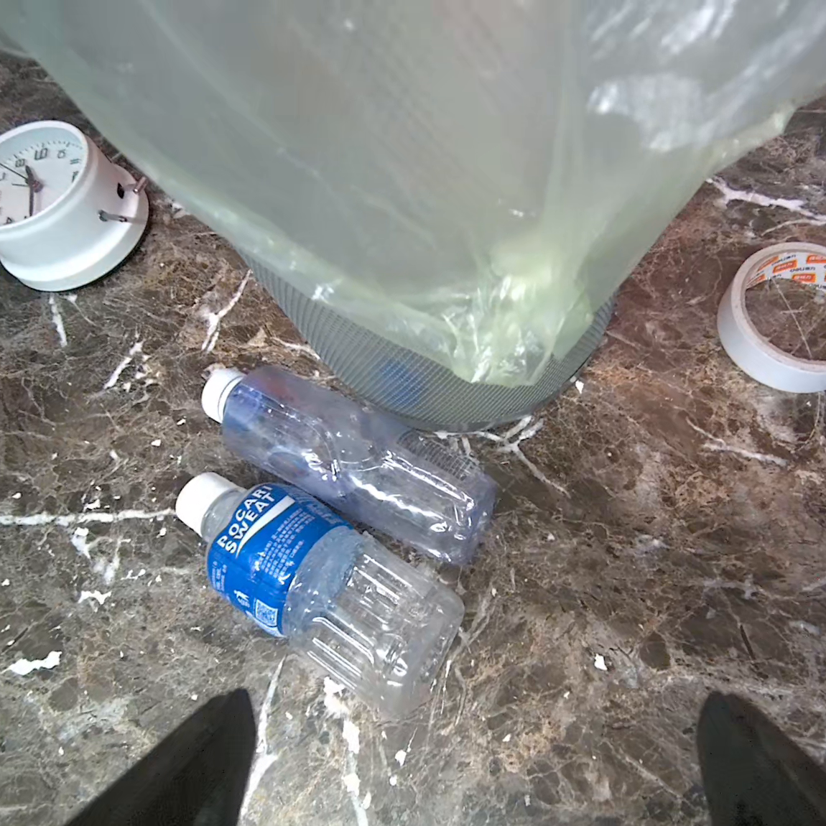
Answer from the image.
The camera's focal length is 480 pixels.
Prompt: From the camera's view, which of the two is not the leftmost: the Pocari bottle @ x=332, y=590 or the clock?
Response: the Pocari bottle

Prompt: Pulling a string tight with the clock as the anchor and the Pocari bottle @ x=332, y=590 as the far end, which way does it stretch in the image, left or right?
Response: right

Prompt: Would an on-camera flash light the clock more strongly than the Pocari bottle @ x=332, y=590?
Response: no

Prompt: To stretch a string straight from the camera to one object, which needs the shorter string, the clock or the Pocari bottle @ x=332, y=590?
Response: the Pocari bottle

